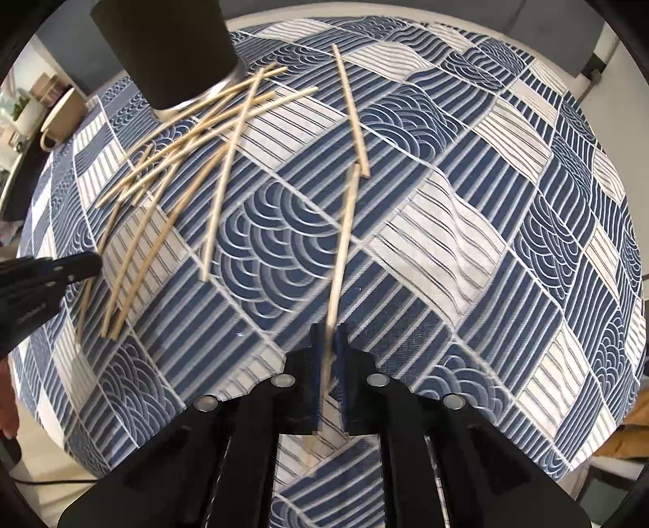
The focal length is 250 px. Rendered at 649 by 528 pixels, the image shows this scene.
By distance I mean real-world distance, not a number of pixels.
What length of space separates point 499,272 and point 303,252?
12.5 cm

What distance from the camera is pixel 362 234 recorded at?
0.141 meters

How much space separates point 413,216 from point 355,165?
1.97 inches

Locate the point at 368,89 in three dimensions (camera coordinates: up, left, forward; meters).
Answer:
(0.154, -0.038, 0.171)

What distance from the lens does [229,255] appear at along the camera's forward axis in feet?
0.468

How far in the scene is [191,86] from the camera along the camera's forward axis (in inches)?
6.15

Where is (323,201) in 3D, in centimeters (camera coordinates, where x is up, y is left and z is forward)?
(4.1, 0.0, 14.7)

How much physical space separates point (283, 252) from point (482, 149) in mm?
172

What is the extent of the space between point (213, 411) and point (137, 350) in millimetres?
121

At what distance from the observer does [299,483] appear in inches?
4.27

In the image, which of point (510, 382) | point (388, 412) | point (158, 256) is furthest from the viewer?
point (158, 256)

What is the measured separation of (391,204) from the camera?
0.144m

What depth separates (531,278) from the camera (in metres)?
0.128

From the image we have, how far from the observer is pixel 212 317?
0.443 feet

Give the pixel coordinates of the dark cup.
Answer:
(170,48)

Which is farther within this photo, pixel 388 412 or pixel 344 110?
pixel 344 110

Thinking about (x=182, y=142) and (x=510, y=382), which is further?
(x=182, y=142)

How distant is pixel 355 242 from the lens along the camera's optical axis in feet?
0.459
